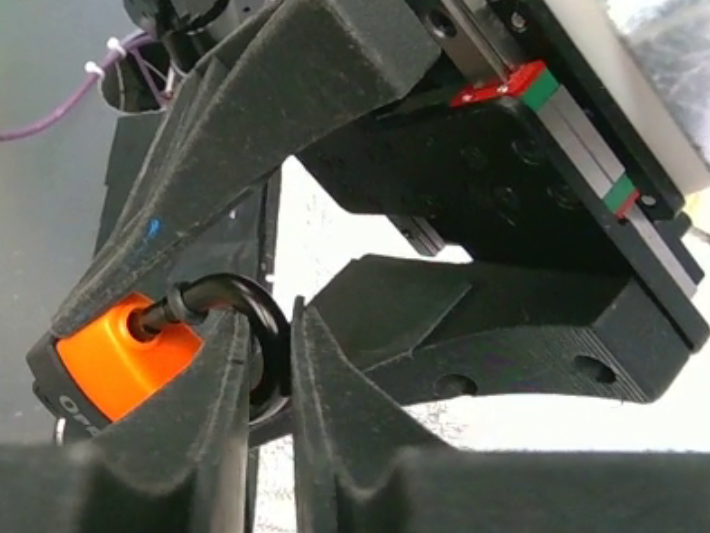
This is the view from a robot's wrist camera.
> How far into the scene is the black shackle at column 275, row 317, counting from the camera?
~5.9 inches
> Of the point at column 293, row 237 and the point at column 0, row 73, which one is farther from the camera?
The point at column 0, row 73
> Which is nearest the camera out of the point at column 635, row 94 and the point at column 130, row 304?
The point at column 635, row 94
